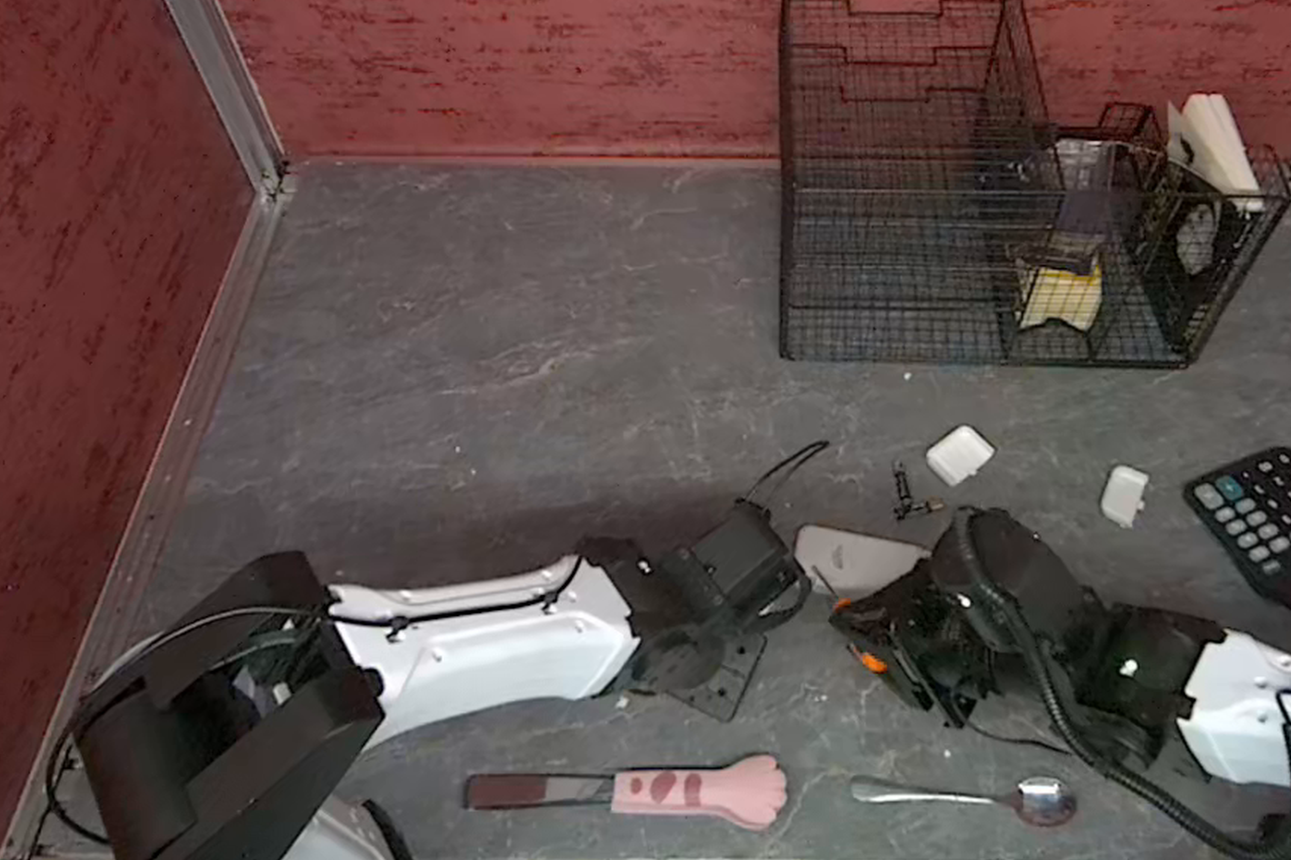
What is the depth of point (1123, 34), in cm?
114.0
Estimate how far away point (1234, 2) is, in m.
1.112
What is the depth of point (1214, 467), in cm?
99.7
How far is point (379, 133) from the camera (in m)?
1.248
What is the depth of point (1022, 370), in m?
1.068
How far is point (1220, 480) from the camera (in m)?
0.981
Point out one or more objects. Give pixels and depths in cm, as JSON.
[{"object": "black wire basket", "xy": [933, 209], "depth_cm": 120.5}, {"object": "metal spoon", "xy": [1042, 797], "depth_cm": 80.0}, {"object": "white papers in basket", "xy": [1202, 132], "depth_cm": 99.3}, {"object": "black calculator", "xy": [1278, 517], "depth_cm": 94.4}, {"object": "pink cat paw knife", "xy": [752, 791], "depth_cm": 79.5}]
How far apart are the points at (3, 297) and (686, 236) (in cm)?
61.2
